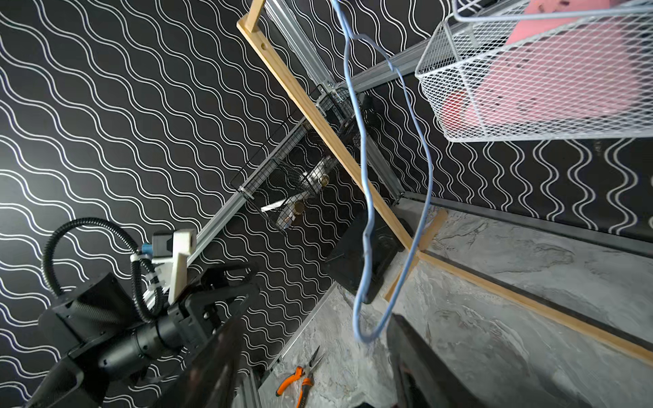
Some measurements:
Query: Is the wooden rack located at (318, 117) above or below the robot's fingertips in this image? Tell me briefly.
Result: In the image, the wooden rack located at (318, 117) is above the robot's fingertips.
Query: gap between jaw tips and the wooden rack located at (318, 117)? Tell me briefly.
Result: Roughly 15.1 inches.
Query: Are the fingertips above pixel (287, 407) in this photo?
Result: Yes.
